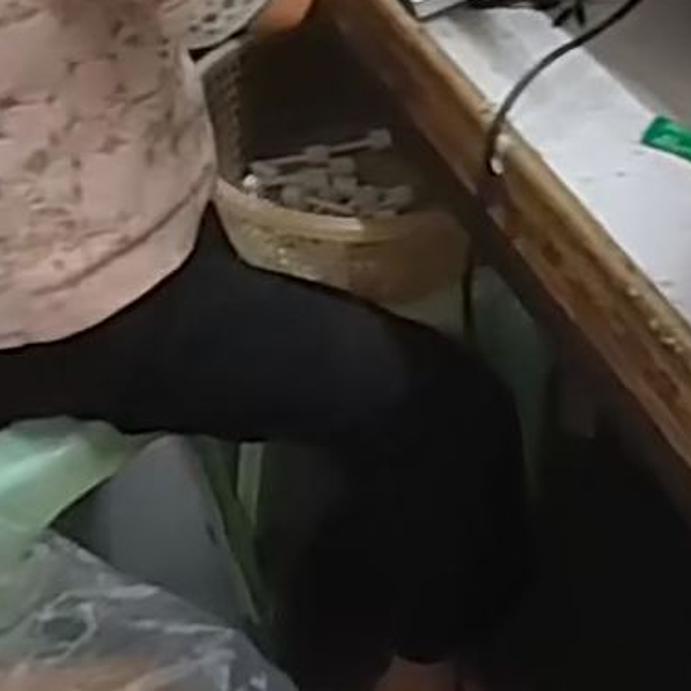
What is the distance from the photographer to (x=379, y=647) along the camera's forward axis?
110.0 centimetres

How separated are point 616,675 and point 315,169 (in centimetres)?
52.4

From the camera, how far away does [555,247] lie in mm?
680

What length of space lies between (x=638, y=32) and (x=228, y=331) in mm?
391

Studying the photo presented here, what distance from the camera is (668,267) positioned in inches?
25.42

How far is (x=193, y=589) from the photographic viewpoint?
1.428 metres

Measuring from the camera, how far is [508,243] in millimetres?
741

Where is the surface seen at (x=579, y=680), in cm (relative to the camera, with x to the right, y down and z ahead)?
(19.8, 27.9, 103.4)

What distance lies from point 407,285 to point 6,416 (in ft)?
1.085

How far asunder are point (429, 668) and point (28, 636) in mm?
443

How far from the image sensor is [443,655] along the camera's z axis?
42.32 inches

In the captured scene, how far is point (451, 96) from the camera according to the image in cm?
75.2

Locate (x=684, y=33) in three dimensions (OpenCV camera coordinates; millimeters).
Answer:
(245, -224, 832)

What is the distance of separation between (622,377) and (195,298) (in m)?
0.399

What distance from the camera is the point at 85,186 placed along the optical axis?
0.811 meters

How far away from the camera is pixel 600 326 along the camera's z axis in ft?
2.152

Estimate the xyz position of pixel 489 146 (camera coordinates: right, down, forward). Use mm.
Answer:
(89, -122, 720)
